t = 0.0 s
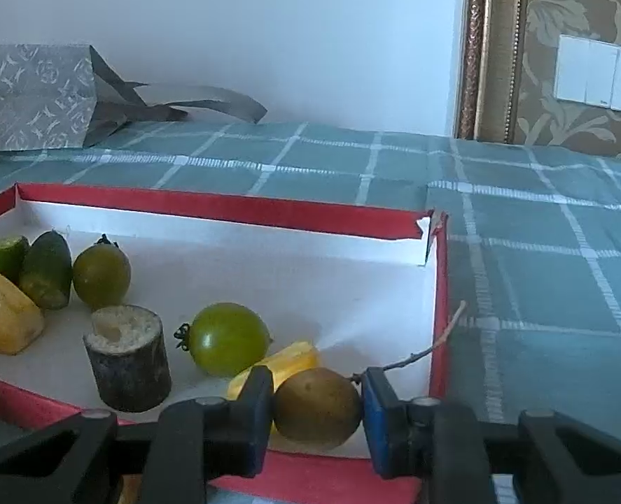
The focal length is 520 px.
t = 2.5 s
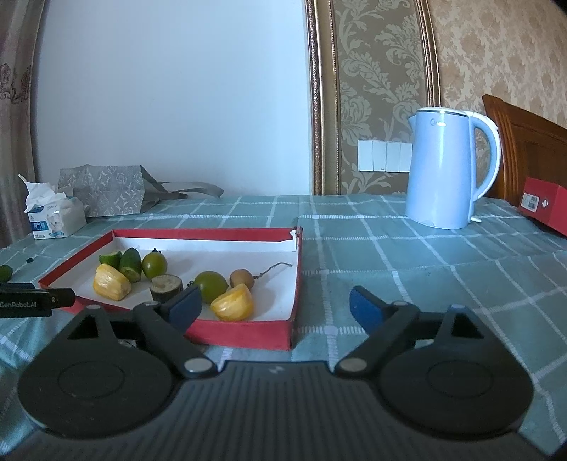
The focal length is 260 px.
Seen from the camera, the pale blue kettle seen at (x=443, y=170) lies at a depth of 42.1 centimeters.
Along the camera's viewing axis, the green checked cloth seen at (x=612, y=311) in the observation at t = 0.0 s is 28.5 centimeters out.
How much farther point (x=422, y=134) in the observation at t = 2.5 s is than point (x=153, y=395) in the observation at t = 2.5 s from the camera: 39.8 centimeters.
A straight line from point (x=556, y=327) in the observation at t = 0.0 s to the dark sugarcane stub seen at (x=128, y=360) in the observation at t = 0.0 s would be 22.4 centimeters long.
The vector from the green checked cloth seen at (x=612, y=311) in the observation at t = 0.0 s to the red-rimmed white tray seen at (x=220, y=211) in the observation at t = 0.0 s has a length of 26.1 centimeters.
